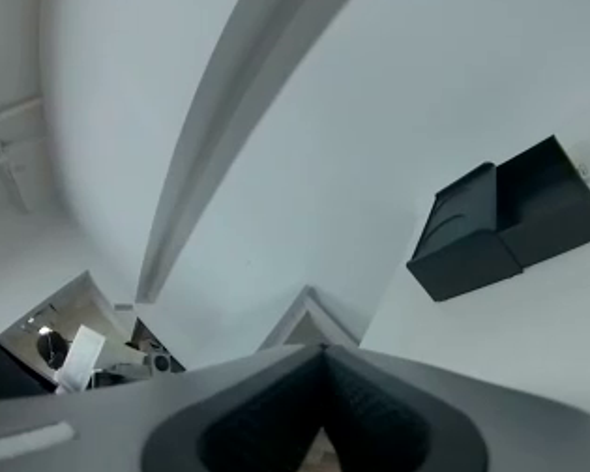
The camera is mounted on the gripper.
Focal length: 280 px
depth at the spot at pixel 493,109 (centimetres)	48.3
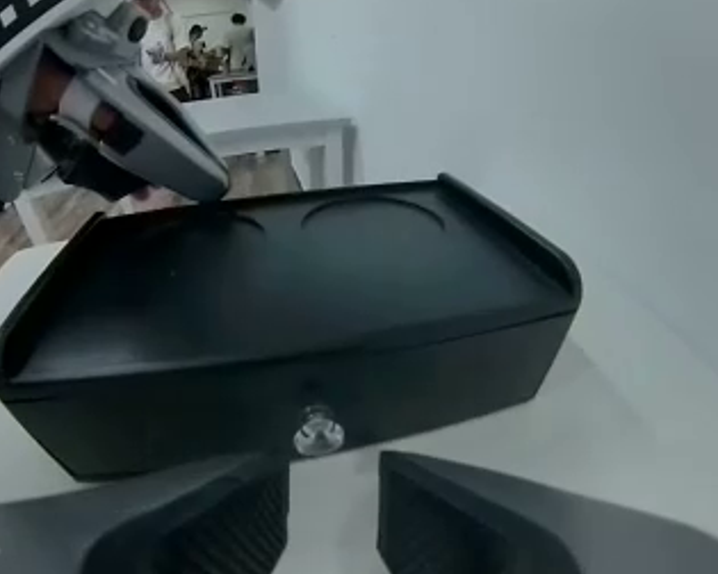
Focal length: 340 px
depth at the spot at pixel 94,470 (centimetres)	11.9
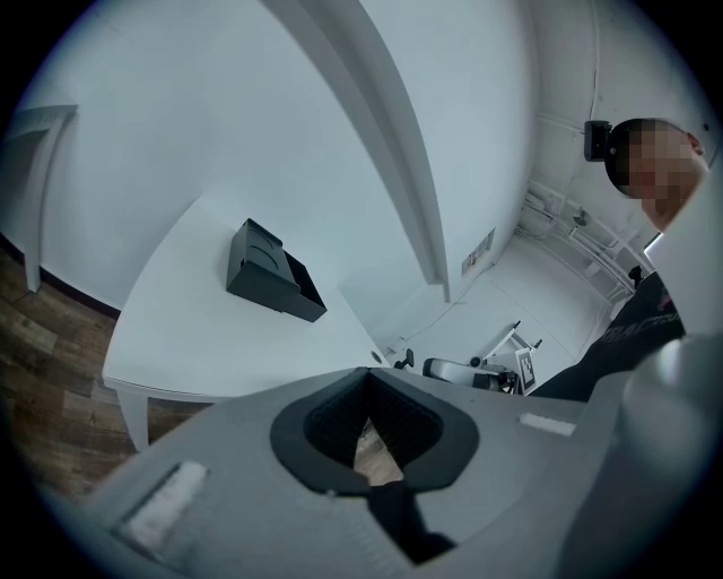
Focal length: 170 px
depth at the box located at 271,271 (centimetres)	30.5
